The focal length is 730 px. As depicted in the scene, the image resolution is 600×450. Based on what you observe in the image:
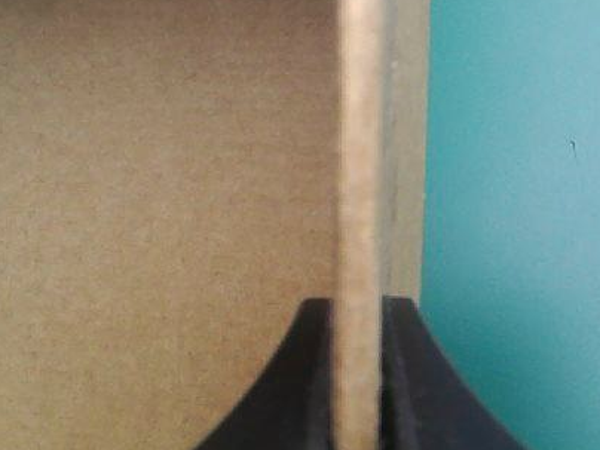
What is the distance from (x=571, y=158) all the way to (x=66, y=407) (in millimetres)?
286

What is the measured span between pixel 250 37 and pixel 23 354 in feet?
0.326

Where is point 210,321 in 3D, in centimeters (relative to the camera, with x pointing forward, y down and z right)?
(19.0, 2.4, -2.2)

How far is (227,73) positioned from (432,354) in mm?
104

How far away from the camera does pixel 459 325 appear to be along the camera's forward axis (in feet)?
1.251

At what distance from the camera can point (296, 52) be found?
177 mm

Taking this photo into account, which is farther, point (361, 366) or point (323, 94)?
point (323, 94)

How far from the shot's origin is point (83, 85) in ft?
0.614

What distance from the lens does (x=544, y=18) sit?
1.341 ft

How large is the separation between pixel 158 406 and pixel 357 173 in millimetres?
133

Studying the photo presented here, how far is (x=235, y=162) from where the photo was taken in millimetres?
183

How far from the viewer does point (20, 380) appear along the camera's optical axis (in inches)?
7.83

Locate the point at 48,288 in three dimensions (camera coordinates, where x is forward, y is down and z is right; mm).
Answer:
(195, 16, -64)

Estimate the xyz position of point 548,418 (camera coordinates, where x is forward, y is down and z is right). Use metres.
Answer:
(0.353, 0.091, 0.118)

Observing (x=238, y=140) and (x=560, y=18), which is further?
(x=560, y=18)

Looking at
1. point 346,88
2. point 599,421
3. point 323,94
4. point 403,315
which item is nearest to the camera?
point 346,88

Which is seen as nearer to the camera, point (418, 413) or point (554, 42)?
point (418, 413)

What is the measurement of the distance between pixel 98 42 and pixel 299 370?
12.1 cm

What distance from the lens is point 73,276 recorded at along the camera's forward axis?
194 millimetres

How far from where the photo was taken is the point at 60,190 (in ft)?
0.628

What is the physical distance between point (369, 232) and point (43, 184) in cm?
13.3

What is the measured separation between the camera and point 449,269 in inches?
15.43

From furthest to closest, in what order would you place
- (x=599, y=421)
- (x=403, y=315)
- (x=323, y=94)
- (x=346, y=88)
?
(x=599, y=421)
(x=323, y=94)
(x=403, y=315)
(x=346, y=88)
